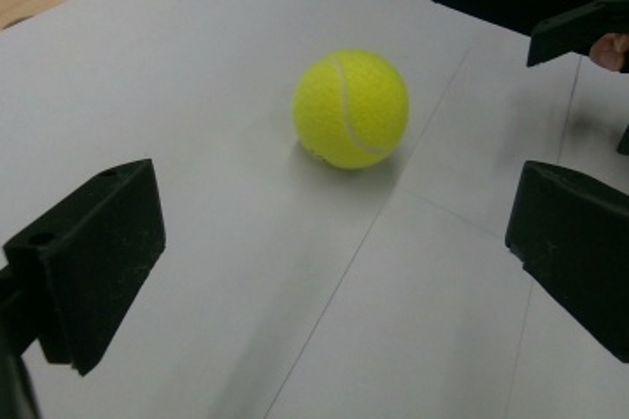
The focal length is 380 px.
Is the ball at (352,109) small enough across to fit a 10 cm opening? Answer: Yes
